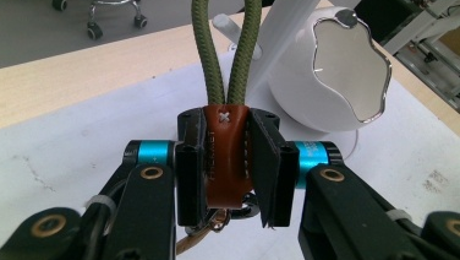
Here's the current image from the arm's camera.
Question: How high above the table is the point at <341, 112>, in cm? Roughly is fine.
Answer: 7 centimetres

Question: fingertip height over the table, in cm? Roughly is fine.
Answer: 13 centimetres

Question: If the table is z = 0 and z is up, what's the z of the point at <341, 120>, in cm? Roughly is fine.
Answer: 6 centimetres

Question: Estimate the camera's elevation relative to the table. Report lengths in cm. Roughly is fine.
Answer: 22 centimetres

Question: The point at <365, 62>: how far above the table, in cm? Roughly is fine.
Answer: 8 centimetres

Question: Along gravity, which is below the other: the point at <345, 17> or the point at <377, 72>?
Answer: the point at <377, 72>

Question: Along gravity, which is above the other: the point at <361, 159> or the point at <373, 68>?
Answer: the point at <373, 68>

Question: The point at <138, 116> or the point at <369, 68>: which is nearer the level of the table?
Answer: the point at <138, 116>

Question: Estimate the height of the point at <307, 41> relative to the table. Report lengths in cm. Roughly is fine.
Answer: 10 centimetres

